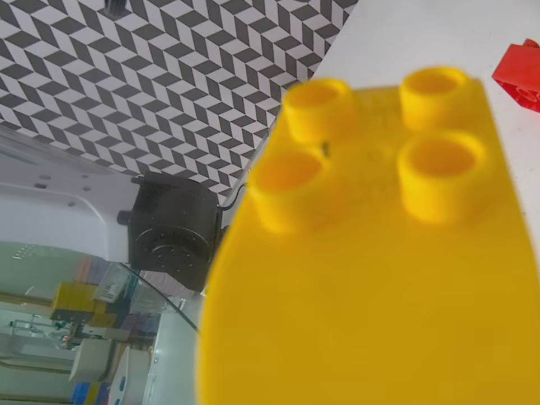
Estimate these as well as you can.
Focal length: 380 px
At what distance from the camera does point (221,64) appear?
24.2 inches.

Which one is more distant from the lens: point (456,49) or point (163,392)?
Point (163,392) is further away.

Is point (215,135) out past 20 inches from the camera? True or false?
True.

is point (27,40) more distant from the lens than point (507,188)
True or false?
True.

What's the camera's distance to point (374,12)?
Somewhere near 16.1 inches.

